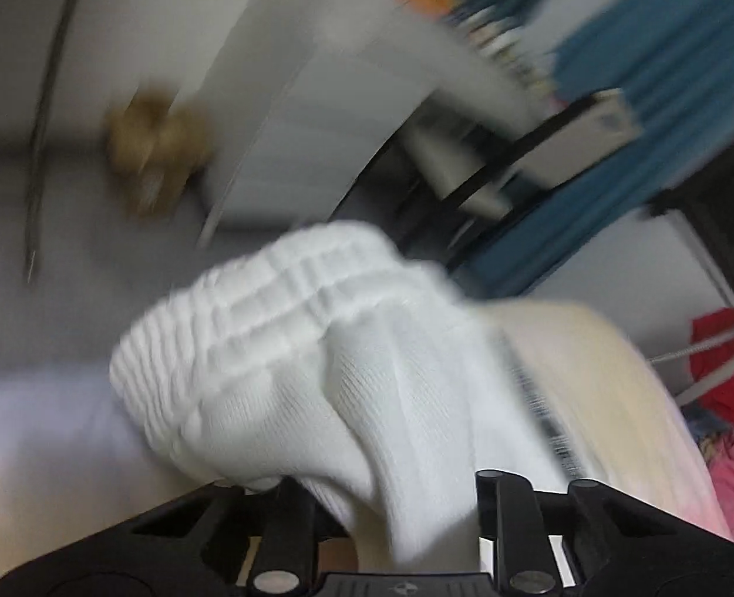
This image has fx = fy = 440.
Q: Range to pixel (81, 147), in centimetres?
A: 102.1 cm
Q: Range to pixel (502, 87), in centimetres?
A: 110.3 cm
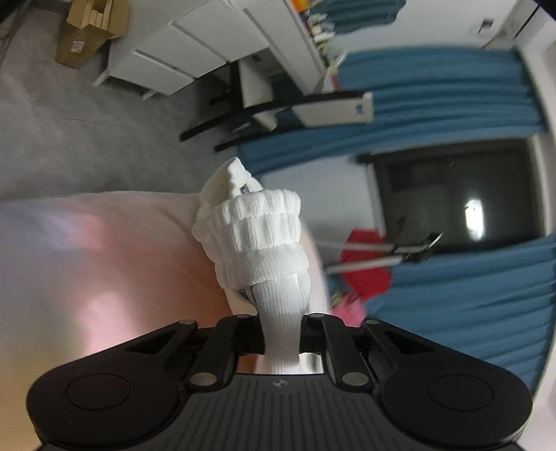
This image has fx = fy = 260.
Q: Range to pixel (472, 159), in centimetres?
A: 147.3 cm
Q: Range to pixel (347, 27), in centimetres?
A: 108.7 cm
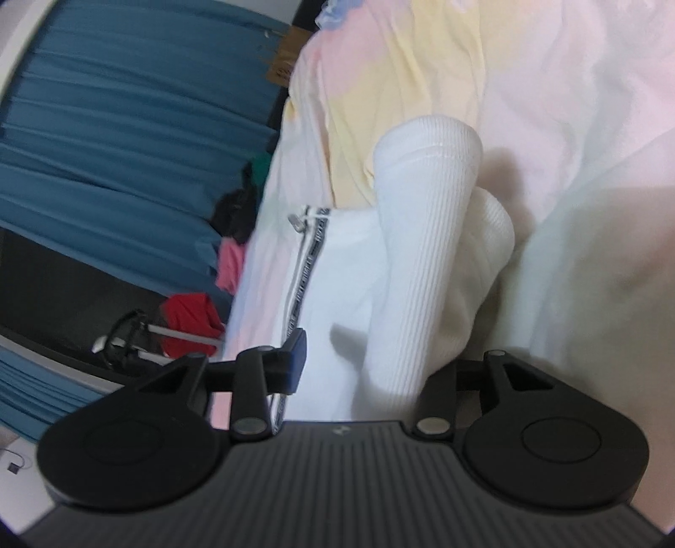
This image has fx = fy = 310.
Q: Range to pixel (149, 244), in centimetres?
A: 134.1 cm
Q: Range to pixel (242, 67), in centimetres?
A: 136.0 cm
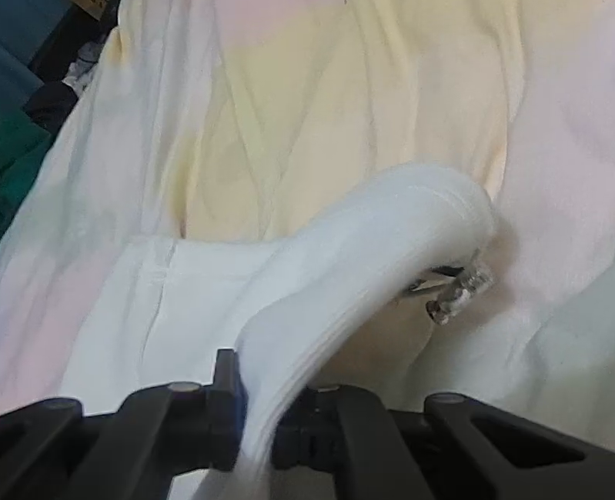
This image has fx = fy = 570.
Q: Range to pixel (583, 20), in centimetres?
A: 21.9 cm
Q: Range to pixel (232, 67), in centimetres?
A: 39.4 cm
